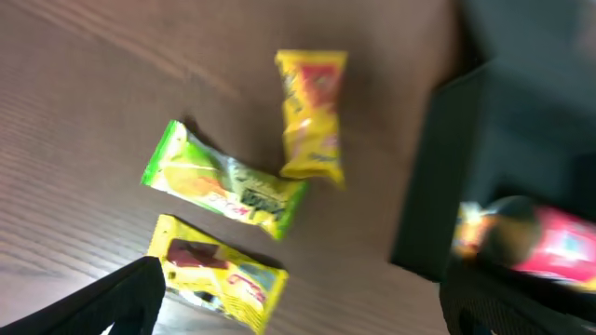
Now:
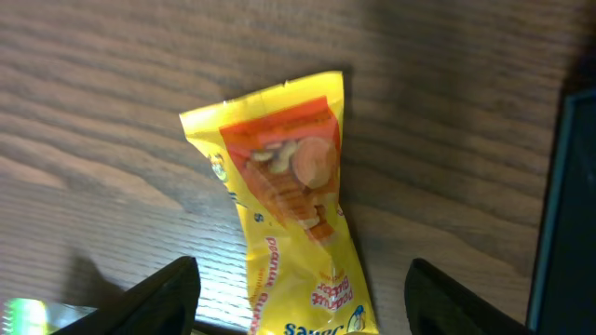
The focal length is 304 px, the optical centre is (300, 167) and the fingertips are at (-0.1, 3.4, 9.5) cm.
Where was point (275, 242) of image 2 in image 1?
[304, 119]
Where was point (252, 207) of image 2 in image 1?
[302, 99]
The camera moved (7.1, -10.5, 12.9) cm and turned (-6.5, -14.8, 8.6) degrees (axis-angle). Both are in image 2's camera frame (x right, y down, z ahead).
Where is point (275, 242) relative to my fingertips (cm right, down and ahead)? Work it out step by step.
Match in image 1: (304, 119)
Lens distortion: small
With the camera's turn undone = (304, 119) rotated by (6.5, 14.8, -8.6) degrees = (375, 74)
Shift in y = 74 - 242 = -168 px
Pixels from centre = 74 - 167 = -93 px
Depth = (focal length * move down - pixels from centre * move ahead) / shift = (304 * (-10.5) - (-93) * 12.9) / (-168) = (-3192 - (-1199.7)) / (-168) = -1992.3 / (-168) = 11.9 cm
Right of the camera = (x - centre x) * depth / focal length = (275 - 300) * 11.9 / 304 = -1.0 cm
Down from the camera = (y - centre y) * depth / focal length = (242 - 167) * 11.9 / 304 = 2.9 cm
From the fingertips = (right, down, depth) - fingertips = (-1.0, 2.9, 11.9) - (-0.1, 3.4, 9.5) = (-0.9, -0.5, 2.4) cm
Would closing now pinch that exact spot? no
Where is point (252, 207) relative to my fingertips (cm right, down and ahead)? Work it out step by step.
Match in image 1: (302, 99)
Lens distortion: small
With the camera's turn undone = (302, 99) rotated by (6.5, 14.8, -8.6) degrees = (370, 53)
Shift in y = 53 - 207 = -154 px
Pixels from centre = 53 - 167 = -114 px
Depth = (focal length * move down - pixels from centre * move ahead) / shift = (304 * (-10.5) - (-114) * 12.9) / (-154) = (-3192 - (-1470.6)) / (-154) = -1721.4 / (-154) = 11.2 cm
Right of the camera = (x - centre x) * depth / focal length = (252 - 300) * 11.2 / 304 = -1.8 cm
Down from the camera = (y - centre y) * depth / focal length = (207 - 167) * 11.2 / 304 = 1.5 cm
From the fingertips = (right, down, depth) - fingertips = (-1.8, 1.5, 11.2) - (-0.1, 3.4, 9.5) = (-1.7, -1.9, 1.7) cm
Would closing now pinch that exact spot? no
